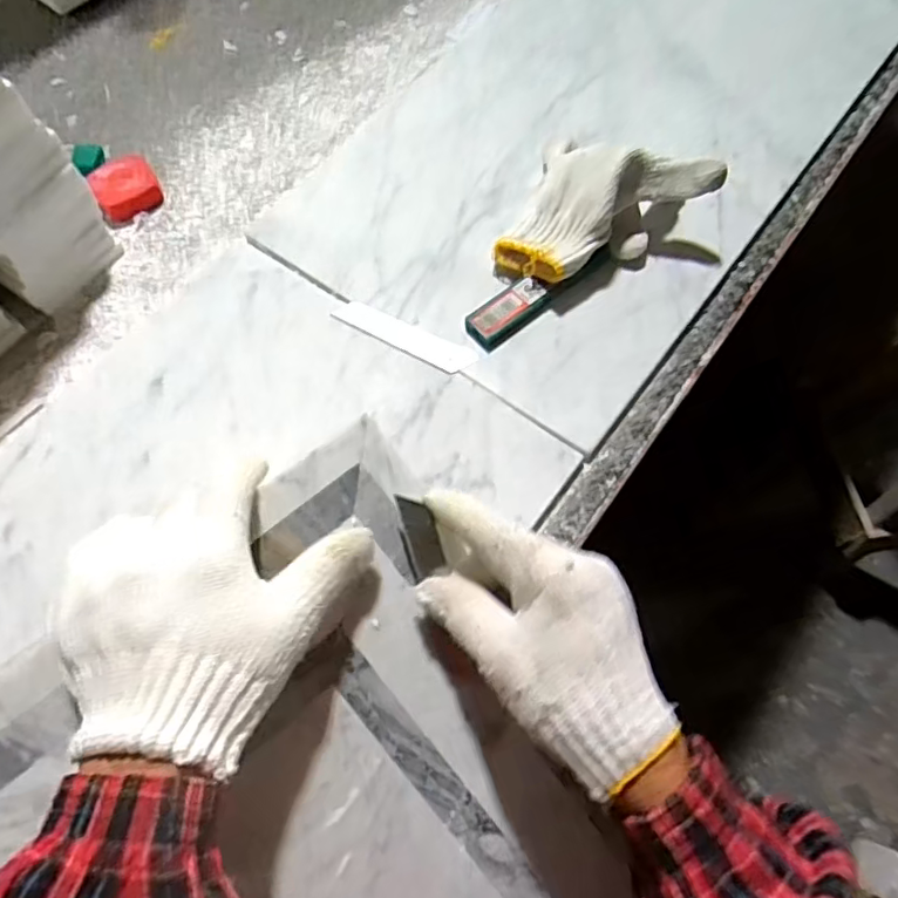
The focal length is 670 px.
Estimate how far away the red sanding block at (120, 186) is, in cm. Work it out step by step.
Endpoints: (96, 202), (156, 175)
Actual span: about 5.2 cm
Apparent span = sqrt((156 - 96)^2 + (202 - 175)^2) = 66 px
Distance = focal length * actual span / apparent span = 670 * 5.2 / 66 = 52.8 cm
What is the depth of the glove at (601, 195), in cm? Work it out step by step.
Endpoints: (508, 276), (708, 158)
Actual span: about 15.9 cm
Apparent span = sqrt((708 - 508)^2 + (276 - 158)^2) = 232 px
Distance = focal length * actual span / apparent span = 670 * 15.9 / 232 = 45.9 cm
